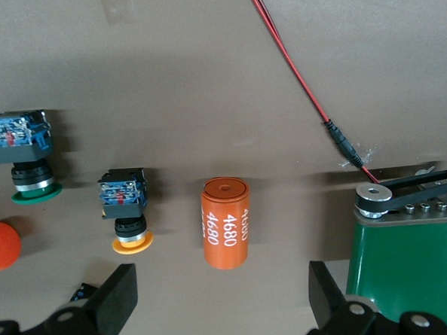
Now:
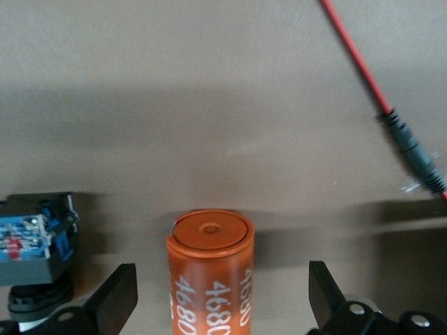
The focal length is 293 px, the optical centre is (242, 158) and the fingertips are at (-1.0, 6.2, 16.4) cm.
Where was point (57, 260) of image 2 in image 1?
[141, 205]
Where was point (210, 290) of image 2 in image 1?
[226, 219]
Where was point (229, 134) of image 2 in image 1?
[234, 134]
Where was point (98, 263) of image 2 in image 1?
[157, 208]
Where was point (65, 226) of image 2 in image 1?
[142, 187]
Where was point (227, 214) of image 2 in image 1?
[234, 180]
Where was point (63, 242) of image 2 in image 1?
[142, 195]
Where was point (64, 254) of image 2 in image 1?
[143, 202]
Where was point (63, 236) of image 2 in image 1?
[142, 192]
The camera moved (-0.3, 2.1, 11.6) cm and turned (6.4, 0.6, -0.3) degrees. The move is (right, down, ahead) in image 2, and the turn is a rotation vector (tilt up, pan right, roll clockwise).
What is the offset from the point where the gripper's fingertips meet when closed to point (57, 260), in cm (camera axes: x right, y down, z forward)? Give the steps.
In image 1: (141, 205)
Lens distortion: small
With the camera's turn undone = (141, 205) rotated by (-6.4, -0.6, 0.3) degrees = (135, 239)
Disparity in x = 135 - 57 = 78 px
Pixels from centre = 135 - 242 = -107 px
Depth = (focal length × move right - pixels from centre × move ahead) / disparity = (293 × (-0.3) - (-107) × 11.6) / 78 = (-87.9 - (-1241.2)) / 78 = 1153.3 / 78 = 14.8 cm
Right of the camera = (x - centre x) × depth / focal length = (57 - 242) × 14.8 / 293 = -9.3 cm
Down from the camera = (y - centre y) × depth / focal length = (260 - 158) × 14.8 / 293 = 5.2 cm
Offset = (right, down, depth) - fingertips = (-9.3, 5.2, 14.8) - (-1.0, 6.2, 16.4) = (-8.3, -1.0, -1.6) cm
If I closed now, would that point be between the fingertips? no
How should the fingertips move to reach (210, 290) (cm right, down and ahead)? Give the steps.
In image 1: (226, 219)
Lens distortion: small
With the camera's turn undone = (226, 219) rotated by (-6.4, -0.6, 0.3) degrees = (222, 254)
Disparity in y = 254 - 290 = -36 px
Pixels from centre = 254 - 158 = 96 px
Depth = (focal length × move down - pixels from centre × move ahead) / disparity = (293 × 2.1 - 96 × 11.6) / (-36) = (615.3 - 1113.6) / (-36) = -498.3 / (-36) = 13.8 cm
Right of the camera = (x - centre x) × depth / focal length = (210 - 242) × 13.8 / 293 = -1.5 cm
Down from the camera = (y - centre y) × depth / focal length = (290 - 158) × 13.8 / 293 = 6.2 cm
Offset = (right, down, depth) - fingertips = (-1.5, 6.2, 13.8) - (-1.0, 6.2, 16.4) = (-0.5, 0.0, -2.6) cm
If I closed now, would that point be between the fingertips? maybe
